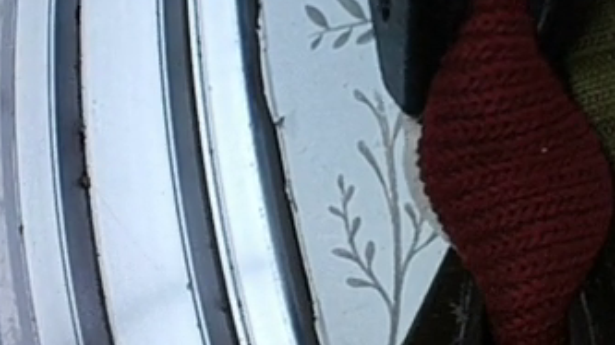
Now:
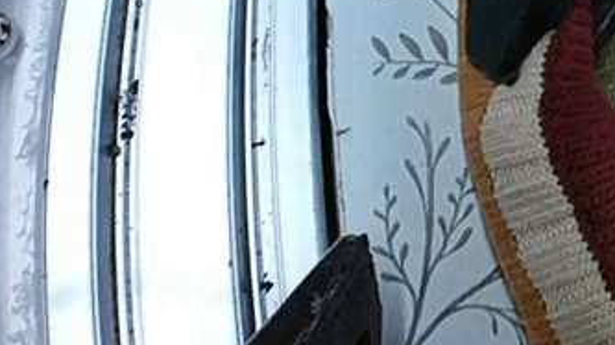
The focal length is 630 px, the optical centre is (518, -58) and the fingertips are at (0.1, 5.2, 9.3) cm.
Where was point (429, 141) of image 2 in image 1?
[383, 114]
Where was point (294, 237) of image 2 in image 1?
[247, 248]
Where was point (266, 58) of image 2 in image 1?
[204, 55]
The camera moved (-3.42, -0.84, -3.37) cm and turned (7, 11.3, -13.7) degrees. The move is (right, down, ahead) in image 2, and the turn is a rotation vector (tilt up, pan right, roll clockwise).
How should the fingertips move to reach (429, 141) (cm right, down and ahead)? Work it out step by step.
In image 1: (383, 114)
Lens distortion: small
Without the rotation = (383, 114) rotated by (-7, -11.3, 13.7) degrees = (185, 158)
Shift in x = 185 − 429 = -244 px
Pixels from centre = 185 − 518 = -333 px
Depth = (focal length × move right − pixels from centre × move ahead) / shift = (630 × (-3.42) − (-333) × (-3.37)) / (-244) = (-2154.6 − 1122.21) / (-244) = -3276.81 / (-244) = 13.4 cm
Right of the camera ≈ -2.0 cm
Down from the camera ≈ 4.4 cm
Offset = (right, down, depth) − fingertips = (-2.0, 4.4, 13.4) − (0.1, 5.2, 9.3) = (-2.1, -0.8, 4.1) cm
Between the fingers? no
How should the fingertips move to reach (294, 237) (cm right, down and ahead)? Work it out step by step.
In image 1: (247, 248)
Lens distortion: too large to triangulate
Estimated depth ≈ 11.2 cm
Right of the camera ≈ -4.5 cm
Down from the camera ≈ 5.9 cm
Offset = (right, down, depth) − fingertips = (-4.5, 5.9, 11.2) − (0.1, 5.2, 9.3) = (-4.6, 0.7, 1.9) cm
Between the fingers? maybe
